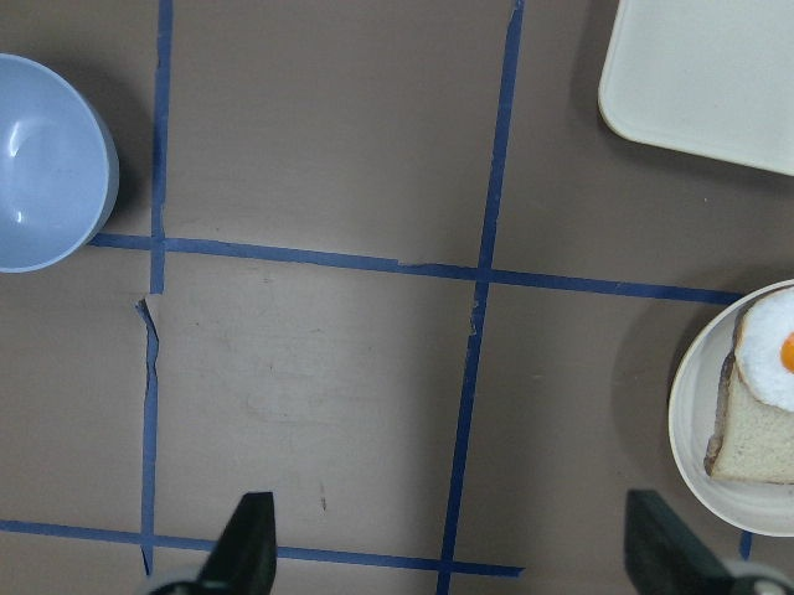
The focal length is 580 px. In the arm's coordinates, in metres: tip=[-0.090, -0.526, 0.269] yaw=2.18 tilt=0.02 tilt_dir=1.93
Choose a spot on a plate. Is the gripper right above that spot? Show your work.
Plate: pixel (753, 507)
Where the gripper would land: (413, 333)
Error right in the picture ≈ 0.261 m
Error up in the picture ≈ -0.142 m
Picture right, in the arm's axes = (cos(yaw), sin(yaw)) = (cos(2.18), sin(2.18)) = (-0.572, 0.820)
Picture up, in the arm's axes = (-sin(yaw), cos(yaw)) = (-0.820, -0.572)
Move = error right × picture right + error up × picture up = 0.261 × (-0.572, 0.820) + (-0.142) × (-0.820, -0.572) = (-0.033, 0.295) m
New position = tip + move = (-0.090, -0.526) + (-0.033, 0.295) = (-0.123, -0.231) m
Length of the move = √((-0.033)² + 0.295²) = 0.297 m
Lined up (within 0.02 m)? 0.297 ≥ 0.02, so no
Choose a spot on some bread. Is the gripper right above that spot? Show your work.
Bread: pixel (751, 445)
Where the gripper would land: (413, 333)
Error right in the picture ≈ 0.251 m
Error up in the picture ≈ -0.088 m
Picture right, in the arm's axes = (cos(yaw), sin(yaw)) = (cos(2.18), sin(2.18)) = (-0.572, 0.820)
Picture up, in the arm's axes = (-sin(yaw), cos(yaw)) = (-0.820, -0.572)
Move = error right × picture right + error up × picture up = 0.251 × (-0.572, 0.820) + (-0.088) × (-0.820, -0.572) = (-0.071, 0.256) m
New position = tip + move = (-0.090, -0.526) + (-0.071, 0.256) = (-0.161, -0.270) m
Length of the move = √((-0.071)² + 0.256²) = 0.266 m
Lined up (within 0.02 m)? 0.266 ≥ 0.02, so no
